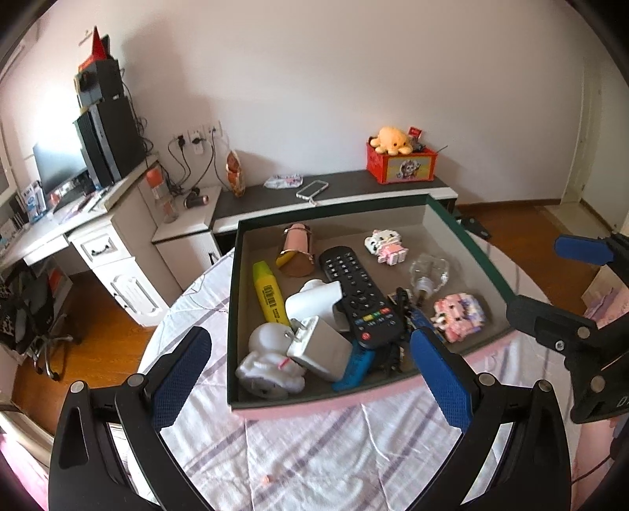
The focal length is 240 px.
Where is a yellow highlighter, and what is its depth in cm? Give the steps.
Pixel: (269, 293)
Endpoints: (258, 299), (281, 291)
Apparent size = √((281 − 258)² + (299 − 291)²) = 24 px
Physical size ≈ 2.6 cm
Distance from the camera = focal length × physical size ÷ apparent size = 240 × 2.6 ÷ 24 = 26.0 cm
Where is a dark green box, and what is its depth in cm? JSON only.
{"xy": [488, 271], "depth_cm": 21.4}
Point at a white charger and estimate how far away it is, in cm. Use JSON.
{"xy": [320, 348], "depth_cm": 18.3}
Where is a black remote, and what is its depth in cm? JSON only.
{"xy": [358, 297], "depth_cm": 23.3}
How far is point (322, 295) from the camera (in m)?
0.209
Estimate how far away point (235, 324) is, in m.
0.202
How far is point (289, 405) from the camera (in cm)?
14.7
